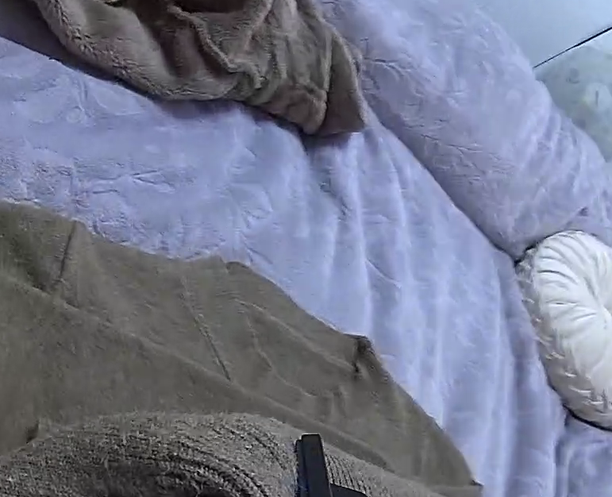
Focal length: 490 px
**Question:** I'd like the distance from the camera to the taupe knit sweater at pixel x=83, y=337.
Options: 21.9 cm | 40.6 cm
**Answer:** 21.9 cm

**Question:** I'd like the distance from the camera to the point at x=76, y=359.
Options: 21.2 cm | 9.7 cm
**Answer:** 21.2 cm

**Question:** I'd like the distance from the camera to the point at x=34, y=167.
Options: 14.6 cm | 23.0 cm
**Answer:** 23.0 cm

